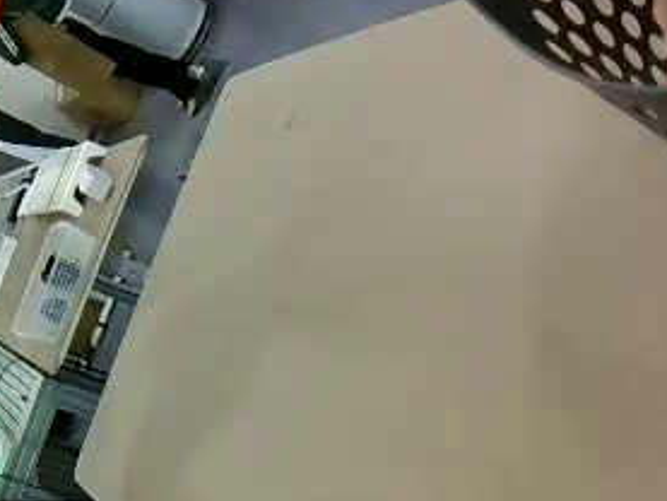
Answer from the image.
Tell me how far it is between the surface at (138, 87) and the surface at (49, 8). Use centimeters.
56.2 cm

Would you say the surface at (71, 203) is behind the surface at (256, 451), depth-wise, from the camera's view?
Yes

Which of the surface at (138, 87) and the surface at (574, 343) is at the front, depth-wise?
The surface at (574, 343)

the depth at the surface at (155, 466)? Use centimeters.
91.0 cm

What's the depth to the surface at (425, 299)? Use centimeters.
66.4 cm

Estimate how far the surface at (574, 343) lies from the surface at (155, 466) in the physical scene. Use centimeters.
54.5 cm

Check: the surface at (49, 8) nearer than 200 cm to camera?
No

